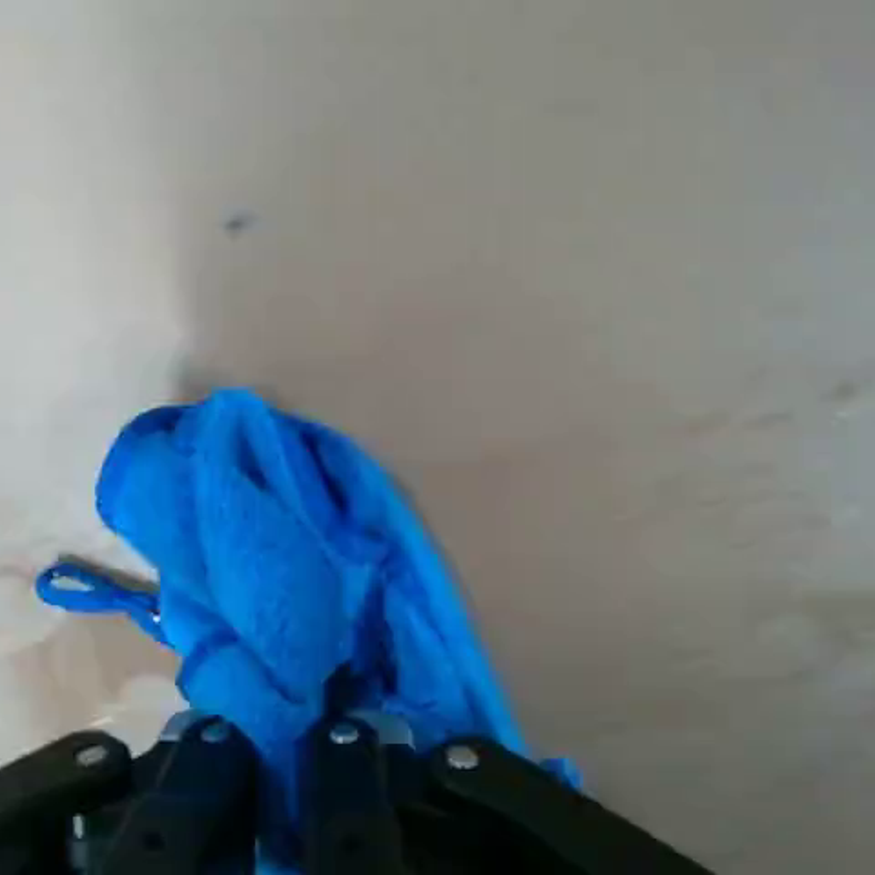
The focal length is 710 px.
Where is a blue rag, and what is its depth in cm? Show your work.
Position in the image: (305, 578)
Edge pixels: (197, 708), (411, 512)
Span in the image = sqrt((411 - 197)^2 + (708 - 512)^2) = 290 px
True span ≈ 5.4 cm
Depth = focal length * true span / span in the image = 710 * 5.4 / 290 = 13.2 cm
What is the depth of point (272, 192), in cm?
13.4
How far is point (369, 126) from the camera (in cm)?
12.8
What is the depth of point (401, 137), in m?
0.128
